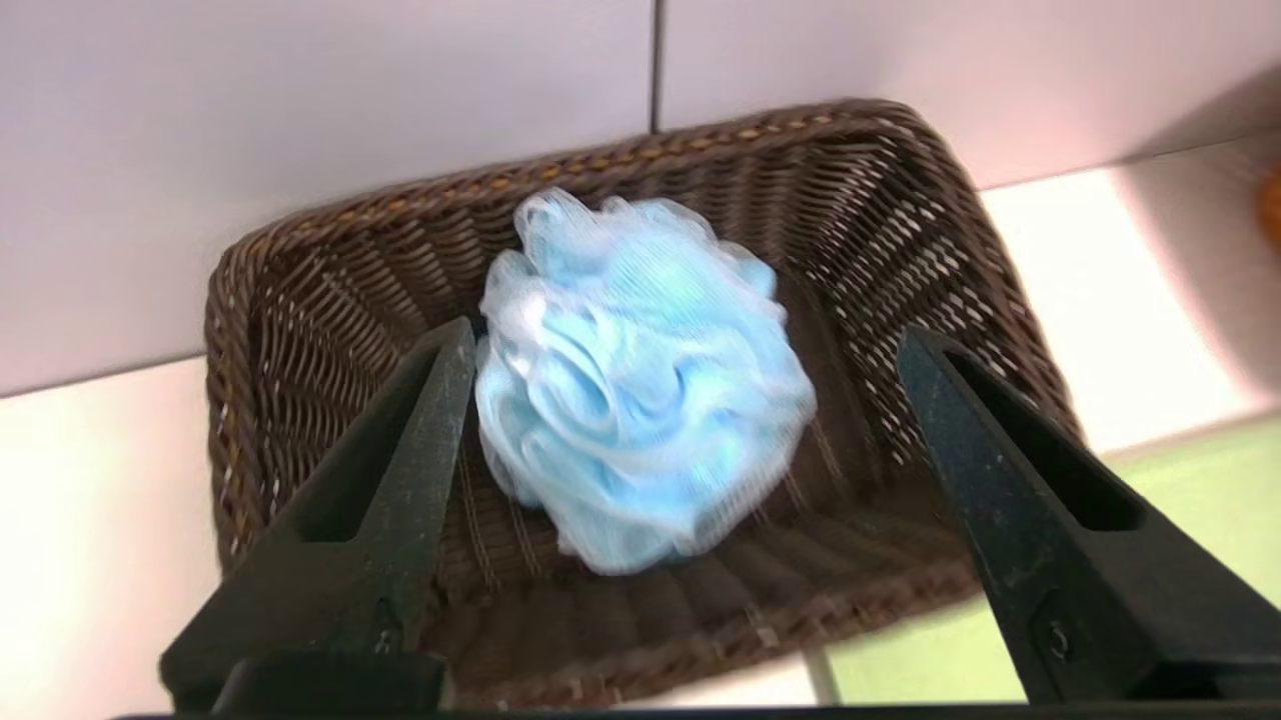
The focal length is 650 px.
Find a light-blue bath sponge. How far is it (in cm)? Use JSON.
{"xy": [635, 429], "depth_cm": 21.6}
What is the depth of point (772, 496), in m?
0.315
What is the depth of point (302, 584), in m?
0.071
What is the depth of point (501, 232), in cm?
26.9
